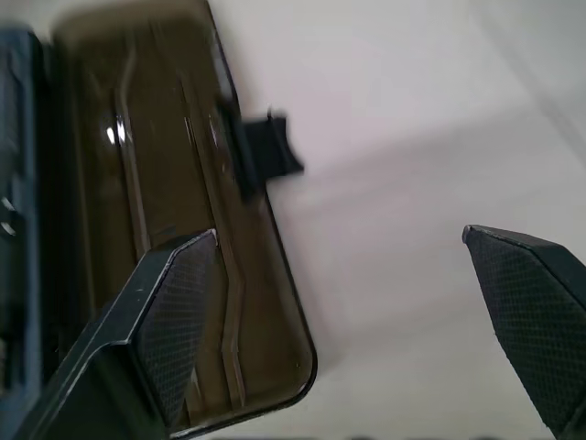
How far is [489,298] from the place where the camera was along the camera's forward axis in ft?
0.296

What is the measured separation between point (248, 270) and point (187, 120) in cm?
8.2

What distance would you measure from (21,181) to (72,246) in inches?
1.45

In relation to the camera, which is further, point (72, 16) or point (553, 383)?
point (72, 16)

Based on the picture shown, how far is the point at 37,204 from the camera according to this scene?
14.8cm

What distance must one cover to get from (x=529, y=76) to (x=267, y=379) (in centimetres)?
21.2

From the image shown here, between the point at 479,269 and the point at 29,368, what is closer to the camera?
the point at 479,269

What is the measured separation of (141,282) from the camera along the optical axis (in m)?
0.068

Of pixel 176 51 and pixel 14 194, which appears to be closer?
pixel 14 194

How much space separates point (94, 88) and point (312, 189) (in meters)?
0.124

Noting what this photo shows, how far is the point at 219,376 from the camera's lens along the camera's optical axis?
134mm

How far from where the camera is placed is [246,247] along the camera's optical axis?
5.93 inches

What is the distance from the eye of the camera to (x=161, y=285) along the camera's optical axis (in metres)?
0.066

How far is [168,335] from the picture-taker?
0.069 metres

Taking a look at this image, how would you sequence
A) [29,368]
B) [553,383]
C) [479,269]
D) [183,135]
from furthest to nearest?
[183,135], [29,368], [479,269], [553,383]

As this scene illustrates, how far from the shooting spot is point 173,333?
0.233 ft

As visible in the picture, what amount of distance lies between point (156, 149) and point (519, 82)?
199 millimetres

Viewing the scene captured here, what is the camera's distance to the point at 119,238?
0.504 ft

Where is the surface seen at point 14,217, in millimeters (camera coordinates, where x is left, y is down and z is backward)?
(111, -1, -144)

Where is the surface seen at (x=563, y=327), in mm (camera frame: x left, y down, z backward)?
(-49, 19, -64)

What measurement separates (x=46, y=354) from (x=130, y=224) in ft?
0.189

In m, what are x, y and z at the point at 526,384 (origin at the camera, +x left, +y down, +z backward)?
(-0.050, 0.035, -0.075)

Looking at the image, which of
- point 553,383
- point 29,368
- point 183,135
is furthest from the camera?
point 183,135
